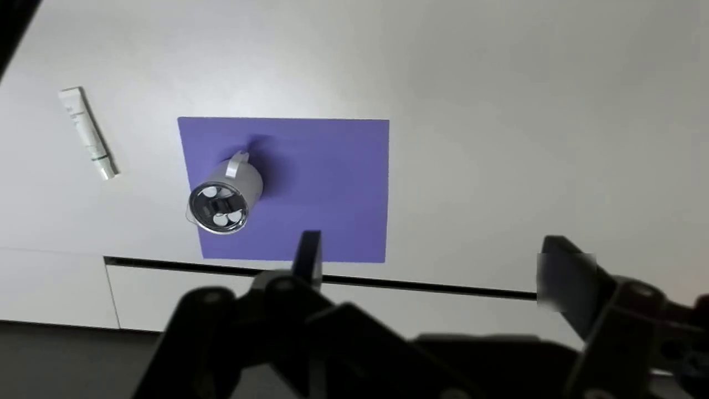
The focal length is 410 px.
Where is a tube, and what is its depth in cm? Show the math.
Position in the image: (86, 130)
Edge pixels: (69, 88), (107, 178)
Size in the image = √((107 - 69)² + (178 - 88)²) = 98 px
Actual size ≈ 14.2 cm
Depth = focal length · actual size / size in the image = 410 · 14.2 / 98 = 59.4 cm
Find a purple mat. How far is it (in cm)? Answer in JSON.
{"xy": [332, 188], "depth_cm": 66.7}
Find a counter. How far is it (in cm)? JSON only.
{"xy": [498, 165], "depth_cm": 64.1}
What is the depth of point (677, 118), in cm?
60.3
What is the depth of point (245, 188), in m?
0.58
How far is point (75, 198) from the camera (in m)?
0.69
